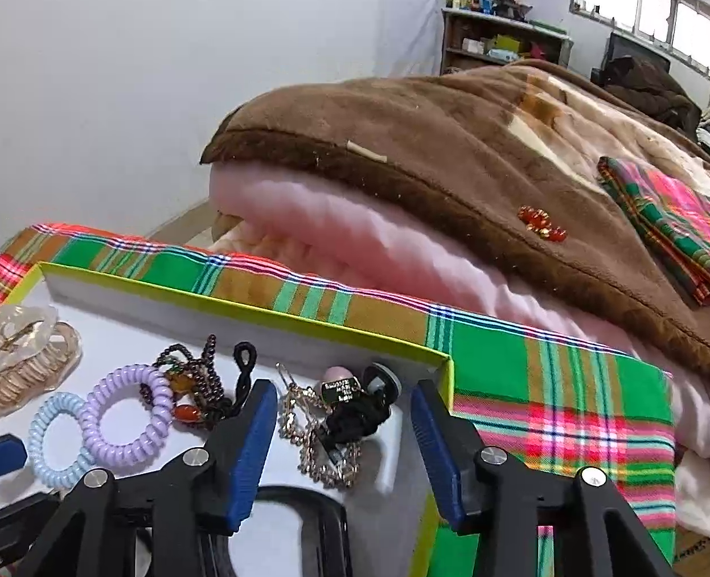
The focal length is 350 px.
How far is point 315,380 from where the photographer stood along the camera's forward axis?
15.6cm

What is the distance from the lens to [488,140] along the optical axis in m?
0.37

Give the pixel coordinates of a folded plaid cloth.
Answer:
(686,237)

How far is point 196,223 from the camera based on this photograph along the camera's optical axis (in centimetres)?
103.8

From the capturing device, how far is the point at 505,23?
1.40 m

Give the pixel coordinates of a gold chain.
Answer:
[320, 442]

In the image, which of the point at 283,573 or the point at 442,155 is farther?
the point at 442,155

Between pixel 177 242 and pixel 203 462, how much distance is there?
109.7 centimetres

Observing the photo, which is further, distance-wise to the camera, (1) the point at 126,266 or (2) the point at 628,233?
(2) the point at 628,233

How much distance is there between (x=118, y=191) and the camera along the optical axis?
77.0cm

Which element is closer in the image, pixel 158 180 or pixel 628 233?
pixel 628 233

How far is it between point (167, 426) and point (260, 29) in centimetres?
115.3

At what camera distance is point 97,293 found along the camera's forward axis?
6.92 inches

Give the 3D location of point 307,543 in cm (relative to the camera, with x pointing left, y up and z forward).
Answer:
(1.7, -9.8, 10.8)

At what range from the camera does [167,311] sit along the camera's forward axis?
0.17 meters

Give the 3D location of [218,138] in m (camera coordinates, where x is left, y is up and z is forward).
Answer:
(0.157, 0.176, 0.361)

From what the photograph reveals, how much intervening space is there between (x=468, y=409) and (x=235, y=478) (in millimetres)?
114

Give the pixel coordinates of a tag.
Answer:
(341, 390)

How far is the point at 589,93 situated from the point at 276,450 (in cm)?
157.9

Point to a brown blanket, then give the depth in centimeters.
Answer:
(458, 159), 32.5 centimeters

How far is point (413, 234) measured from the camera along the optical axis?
0.28m
